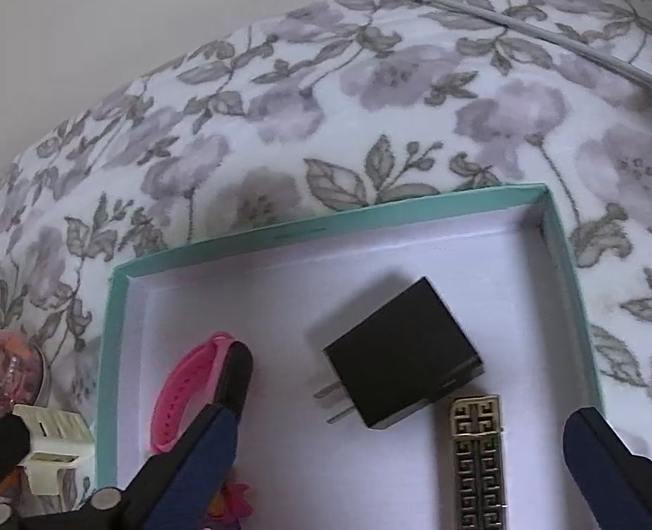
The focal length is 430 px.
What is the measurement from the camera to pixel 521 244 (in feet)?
0.61

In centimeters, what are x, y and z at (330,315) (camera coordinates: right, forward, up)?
(0.2, 20.2, -2.4)

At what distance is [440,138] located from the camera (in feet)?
0.74

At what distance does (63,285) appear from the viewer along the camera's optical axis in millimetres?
288

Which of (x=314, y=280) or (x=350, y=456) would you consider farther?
(x=314, y=280)

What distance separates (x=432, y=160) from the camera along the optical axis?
0.730 ft

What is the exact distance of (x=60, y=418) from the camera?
0.22 metres

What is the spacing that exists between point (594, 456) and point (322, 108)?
9.60 inches

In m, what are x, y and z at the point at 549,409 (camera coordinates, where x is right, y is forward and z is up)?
(0.090, 0.153, -0.059)

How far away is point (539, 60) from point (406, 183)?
0.13 m

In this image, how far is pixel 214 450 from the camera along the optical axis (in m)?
0.10

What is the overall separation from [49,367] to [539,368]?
31.2cm

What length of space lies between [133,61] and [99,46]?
0.141 feet

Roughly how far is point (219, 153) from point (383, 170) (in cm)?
11.6

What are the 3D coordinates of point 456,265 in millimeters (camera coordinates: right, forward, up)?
(60, 192, 0)

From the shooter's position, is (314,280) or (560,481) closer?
(560,481)

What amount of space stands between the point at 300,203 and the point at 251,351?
85 mm

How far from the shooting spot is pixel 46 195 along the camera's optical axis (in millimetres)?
353

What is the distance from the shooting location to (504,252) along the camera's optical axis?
187 millimetres

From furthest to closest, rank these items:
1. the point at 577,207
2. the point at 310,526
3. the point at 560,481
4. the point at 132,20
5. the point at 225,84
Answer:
1. the point at 132,20
2. the point at 225,84
3. the point at 577,207
4. the point at 310,526
5. the point at 560,481

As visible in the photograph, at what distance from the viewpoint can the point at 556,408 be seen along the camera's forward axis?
152mm

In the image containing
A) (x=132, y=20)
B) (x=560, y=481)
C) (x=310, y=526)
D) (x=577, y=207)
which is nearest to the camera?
(x=560, y=481)

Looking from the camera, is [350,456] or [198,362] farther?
[198,362]
